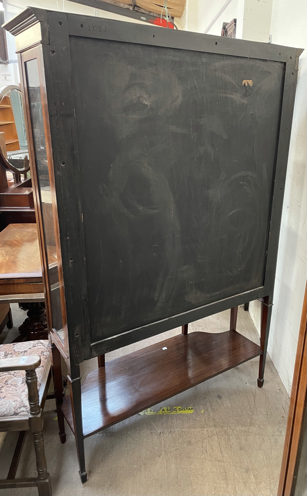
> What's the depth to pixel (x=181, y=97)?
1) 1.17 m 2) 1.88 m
2)
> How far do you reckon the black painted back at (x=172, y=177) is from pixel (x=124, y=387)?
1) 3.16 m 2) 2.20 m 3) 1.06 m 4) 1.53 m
3)
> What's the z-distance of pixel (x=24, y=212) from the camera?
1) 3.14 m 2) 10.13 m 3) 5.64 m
1)
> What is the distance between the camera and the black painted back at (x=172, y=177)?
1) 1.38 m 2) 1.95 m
2)
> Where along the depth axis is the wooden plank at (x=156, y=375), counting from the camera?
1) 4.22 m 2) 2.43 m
2)
